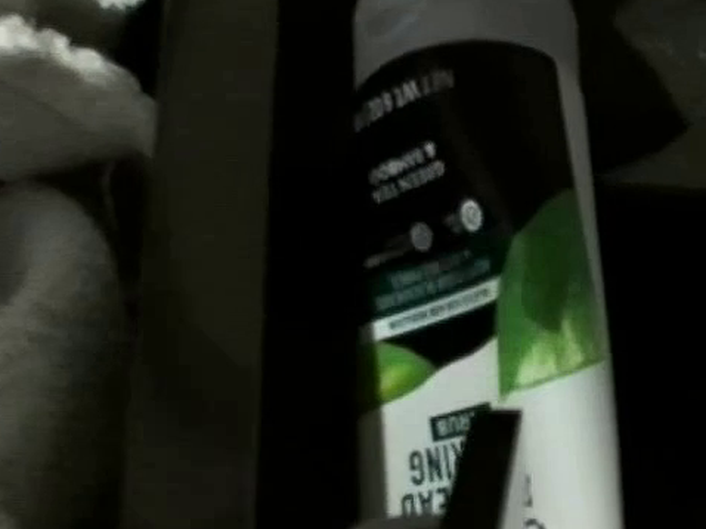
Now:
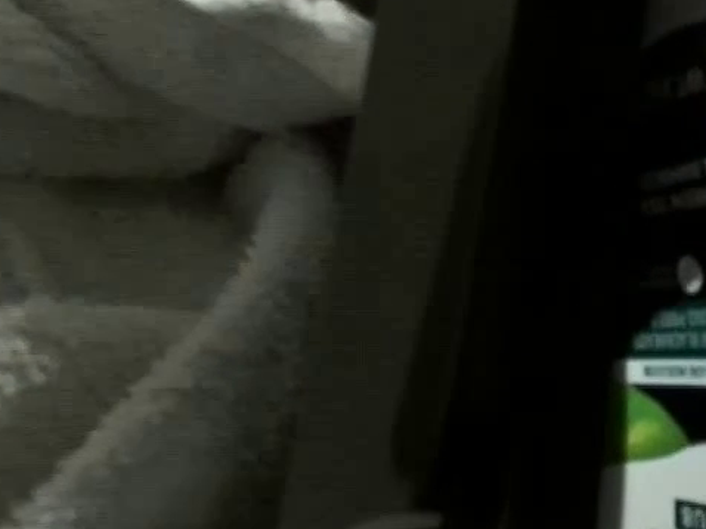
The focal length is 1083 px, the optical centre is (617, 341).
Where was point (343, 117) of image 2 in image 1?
[86, 162]
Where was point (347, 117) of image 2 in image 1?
[91, 162]
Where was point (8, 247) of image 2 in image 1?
out of view
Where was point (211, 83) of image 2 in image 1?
out of view
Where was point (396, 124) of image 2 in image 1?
[186, 125]
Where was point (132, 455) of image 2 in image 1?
out of view
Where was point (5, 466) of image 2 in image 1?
out of view
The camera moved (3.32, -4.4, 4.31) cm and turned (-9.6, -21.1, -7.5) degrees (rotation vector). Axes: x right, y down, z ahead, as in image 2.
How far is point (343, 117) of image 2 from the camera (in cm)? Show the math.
Match in image 1: (86, 162)
Lens distortion: small
With the camera's turn undone = (86, 162) rotated by (9.6, 21.1, 7.5) degrees = (546, -45)
Parallax in x = 546 - 343 = 203 px
Pixels from centre = 546 - 617 = -71 px
Depth = (focal length * move right - pixels from centre * move ahead) / parallax = (1083 * 3.32 - (-71) * 4.31) / 203 = (3595.56 - (-306.01)) / 203 = 3901.57 / 203 = 19.2 cm
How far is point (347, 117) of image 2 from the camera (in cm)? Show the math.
Match in image 1: (91, 162)
Lens distortion: small
With the camera's turn undone = (91, 162) rotated by (9.6, 21.1, 7.5) degrees = (550, -45)
Parallax in x = 550 - 347 = 203 px
Pixels from centre = 550 - 617 = -67 px
Depth = (focal length * move right - pixels from centre * move ahead) / parallax = (1083 * 3.32 - (-67) * 4.31) / 203 = (3595.56 - (-288.77)) / 203 = 3884.33 / 203 = 19.1 cm
